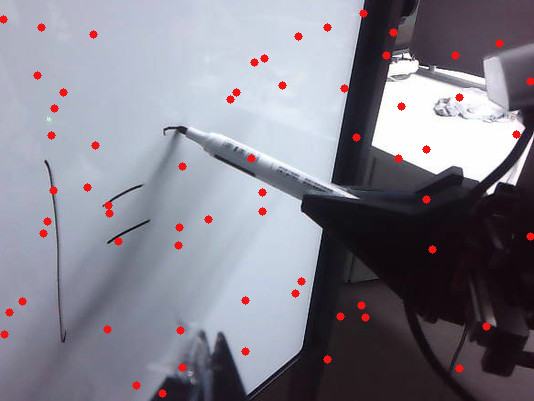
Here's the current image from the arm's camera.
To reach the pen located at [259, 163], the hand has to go right.
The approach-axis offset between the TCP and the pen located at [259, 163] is 0.15 meters.
